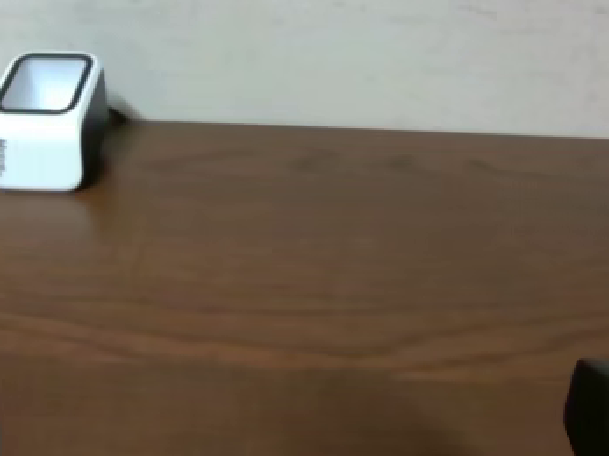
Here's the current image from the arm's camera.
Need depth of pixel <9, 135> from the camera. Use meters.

Depth: 0.443 m.

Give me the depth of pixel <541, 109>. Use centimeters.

The depth is 60.4 cm.

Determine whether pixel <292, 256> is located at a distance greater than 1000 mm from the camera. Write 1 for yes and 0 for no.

0

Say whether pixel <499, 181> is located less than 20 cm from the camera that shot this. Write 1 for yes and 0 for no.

0

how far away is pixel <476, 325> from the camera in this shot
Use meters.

0.363 m from the camera.

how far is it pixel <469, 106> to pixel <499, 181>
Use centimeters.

11.4 cm

